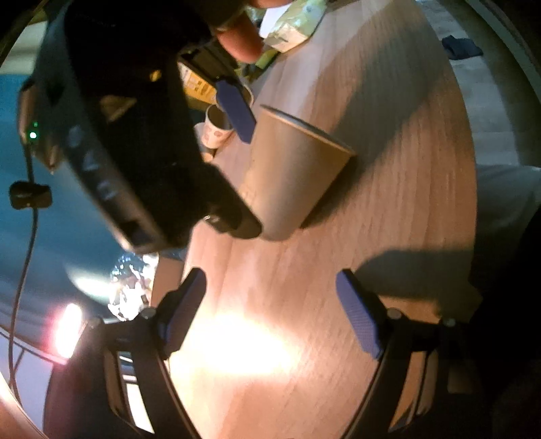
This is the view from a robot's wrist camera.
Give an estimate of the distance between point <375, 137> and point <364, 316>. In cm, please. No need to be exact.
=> Roughly 12cm
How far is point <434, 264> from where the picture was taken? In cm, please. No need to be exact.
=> Roughly 8cm
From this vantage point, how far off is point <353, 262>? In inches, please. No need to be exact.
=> Roughly 5in
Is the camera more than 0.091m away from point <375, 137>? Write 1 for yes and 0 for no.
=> 1
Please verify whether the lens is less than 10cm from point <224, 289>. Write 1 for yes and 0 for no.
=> 0
